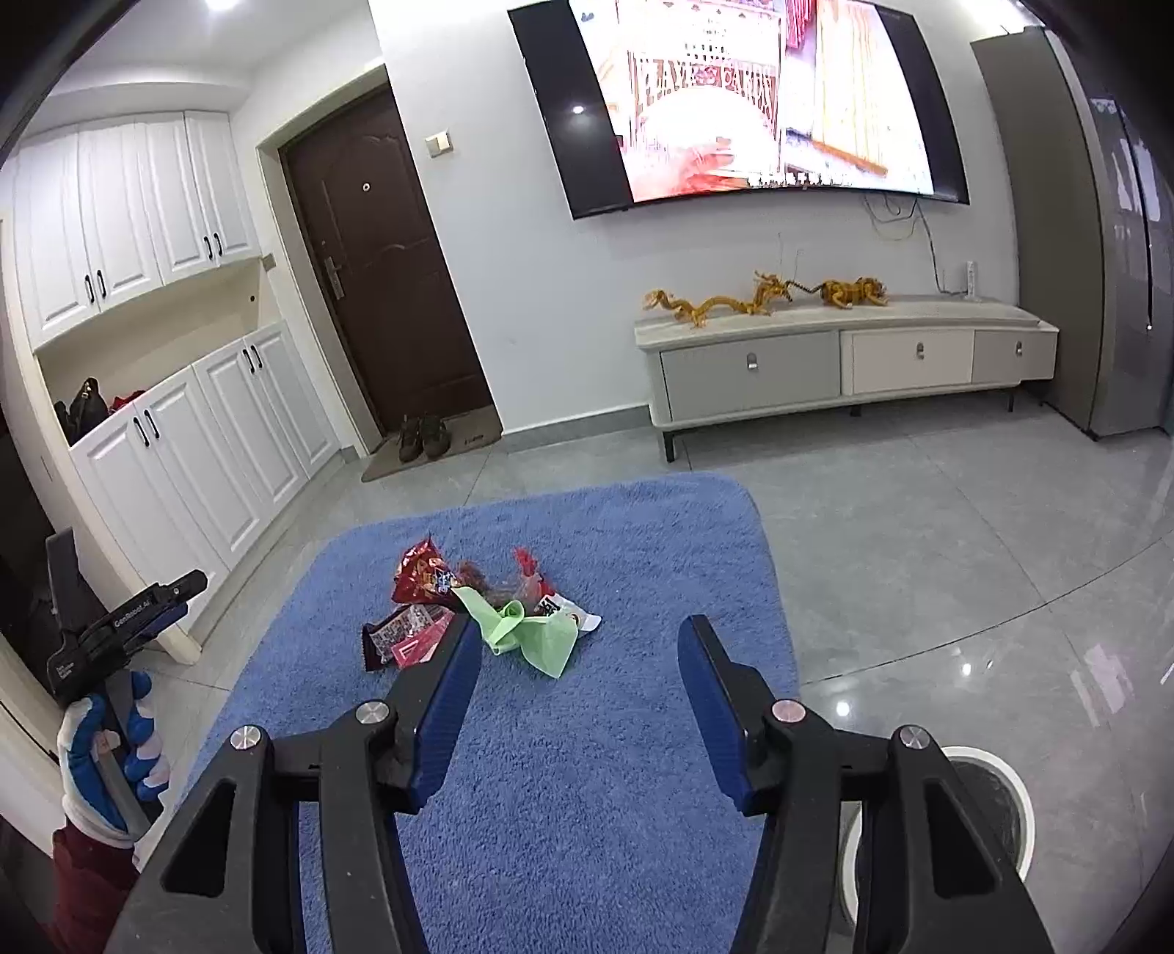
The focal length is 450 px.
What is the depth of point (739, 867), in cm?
17.9
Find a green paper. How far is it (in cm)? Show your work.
Position in the image: (544, 641)
Opposite edges: (499, 654), (519, 602)
Apparent size = sqrt((519 - 499)^2 + (654 - 602)^2) = 56 px
Physical size ≈ 4.3 cm
Depth = focal length * physical size / apparent size = 450 * 4.3 / 56 = 34.6 cm
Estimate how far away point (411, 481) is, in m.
1.868
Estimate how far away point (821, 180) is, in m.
1.029
